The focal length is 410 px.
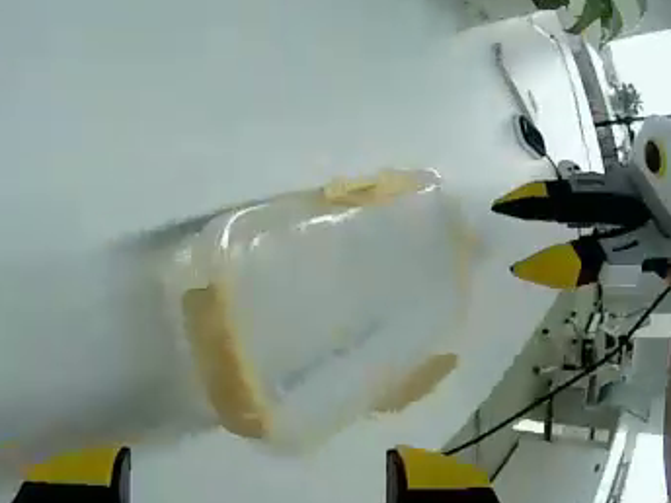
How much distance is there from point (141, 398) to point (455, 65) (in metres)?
0.463

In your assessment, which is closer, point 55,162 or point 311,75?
point 55,162

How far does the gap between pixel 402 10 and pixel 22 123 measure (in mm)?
373

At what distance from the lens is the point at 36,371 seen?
0.474ft

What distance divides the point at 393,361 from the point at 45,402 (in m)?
0.245

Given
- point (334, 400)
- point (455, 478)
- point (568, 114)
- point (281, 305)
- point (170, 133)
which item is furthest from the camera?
point (568, 114)

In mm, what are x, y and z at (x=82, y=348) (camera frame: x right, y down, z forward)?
(-116, 45, 162)

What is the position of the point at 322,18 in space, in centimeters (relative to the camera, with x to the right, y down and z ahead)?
(-0.3, -18.4, 29.0)

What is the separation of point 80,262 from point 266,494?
7.07 inches

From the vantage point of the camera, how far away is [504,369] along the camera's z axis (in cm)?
47.4

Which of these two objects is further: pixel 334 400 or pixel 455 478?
pixel 334 400

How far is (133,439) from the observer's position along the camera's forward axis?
174 millimetres

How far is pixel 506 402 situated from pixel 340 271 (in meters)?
2.443

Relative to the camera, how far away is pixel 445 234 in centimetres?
38.1

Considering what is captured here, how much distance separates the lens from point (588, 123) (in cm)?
112.3

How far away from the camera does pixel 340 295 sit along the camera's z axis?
0.914 feet

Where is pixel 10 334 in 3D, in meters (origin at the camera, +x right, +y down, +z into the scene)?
(-0.141, 0.037, 0.138)

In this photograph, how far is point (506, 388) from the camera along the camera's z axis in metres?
2.267

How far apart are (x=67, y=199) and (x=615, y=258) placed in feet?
1.071

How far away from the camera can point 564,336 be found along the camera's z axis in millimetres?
3016

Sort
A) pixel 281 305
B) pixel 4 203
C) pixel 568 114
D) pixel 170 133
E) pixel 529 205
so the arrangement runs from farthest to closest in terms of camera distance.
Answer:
pixel 568 114 > pixel 529 205 > pixel 281 305 > pixel 170 133 > pixel 4 203

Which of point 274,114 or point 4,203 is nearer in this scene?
point 4,203

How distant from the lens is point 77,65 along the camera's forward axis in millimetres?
163
